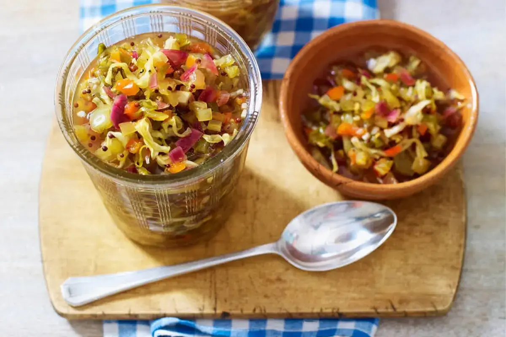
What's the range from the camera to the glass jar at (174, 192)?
approx. 357 mm
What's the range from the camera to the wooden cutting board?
approx. 424 mm
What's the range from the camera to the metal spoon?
approx. 416 mm
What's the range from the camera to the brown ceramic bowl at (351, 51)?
approx. 456 mm
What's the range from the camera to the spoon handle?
approx. 405 mm
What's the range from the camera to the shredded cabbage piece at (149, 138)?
approx. 341 mm
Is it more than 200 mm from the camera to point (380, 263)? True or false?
true
